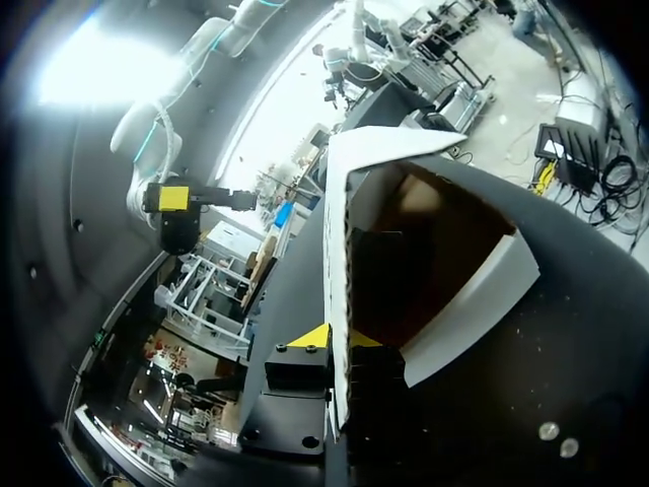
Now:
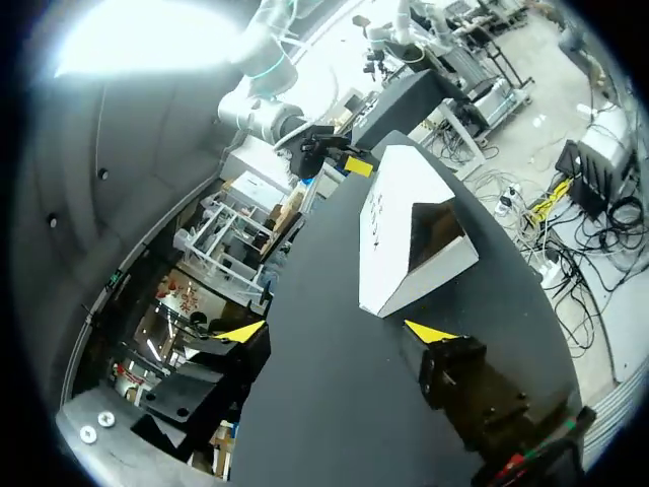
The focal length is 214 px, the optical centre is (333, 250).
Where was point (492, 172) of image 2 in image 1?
hidden
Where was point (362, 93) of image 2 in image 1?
[327, 127]
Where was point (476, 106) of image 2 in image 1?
[441, 114]
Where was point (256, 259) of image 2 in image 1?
[239, 311]
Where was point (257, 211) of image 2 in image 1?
[235, 262]
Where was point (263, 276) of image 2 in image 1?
[249, 329]
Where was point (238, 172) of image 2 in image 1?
[213, 223]
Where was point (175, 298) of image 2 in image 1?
[164, 358]
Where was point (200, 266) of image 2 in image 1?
[184, 323]
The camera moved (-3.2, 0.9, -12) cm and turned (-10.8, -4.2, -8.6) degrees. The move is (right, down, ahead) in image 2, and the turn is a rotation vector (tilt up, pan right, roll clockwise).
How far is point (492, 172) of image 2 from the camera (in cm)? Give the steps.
Same point in image 1: hidden, so can't triangulate
Depth by eye ≈ 107.1 cm
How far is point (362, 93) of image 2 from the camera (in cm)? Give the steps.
Same point in image 1: (327, 127)
Lens distortion: too large to triangulate
Depth by eye ≈ 358.1 cm
